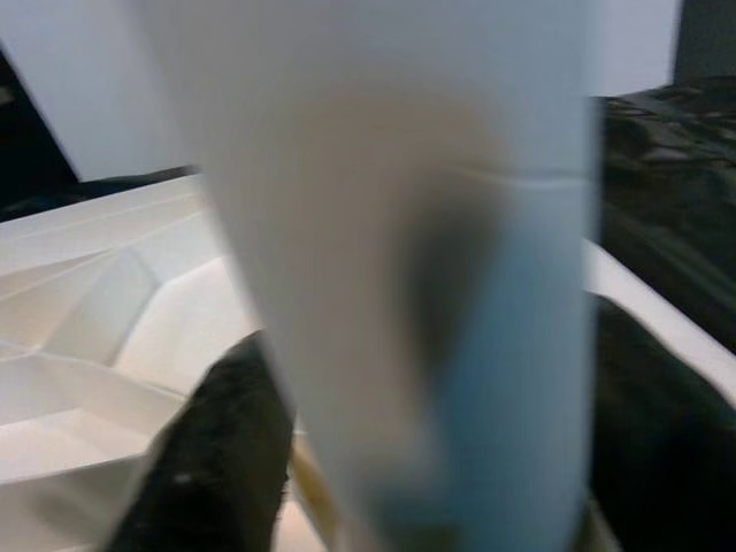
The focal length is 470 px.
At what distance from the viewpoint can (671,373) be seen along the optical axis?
0.066m

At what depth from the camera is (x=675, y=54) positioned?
46.5cm

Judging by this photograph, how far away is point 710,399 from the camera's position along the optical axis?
62mm

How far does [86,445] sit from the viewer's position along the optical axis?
0.625 feet

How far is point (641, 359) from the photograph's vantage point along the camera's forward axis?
68 millimetres

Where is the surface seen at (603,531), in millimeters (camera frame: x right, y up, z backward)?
(32, -36, -65)

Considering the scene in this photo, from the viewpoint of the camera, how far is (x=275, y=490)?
0.072m

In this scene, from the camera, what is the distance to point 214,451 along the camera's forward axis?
62 mm

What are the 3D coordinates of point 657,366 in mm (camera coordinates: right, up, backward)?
(41, -14, -67)

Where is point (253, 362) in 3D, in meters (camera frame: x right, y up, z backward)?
(-0.019, -0.015, -0.075)

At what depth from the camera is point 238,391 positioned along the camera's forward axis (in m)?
0.070

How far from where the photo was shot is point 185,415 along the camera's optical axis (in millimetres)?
66
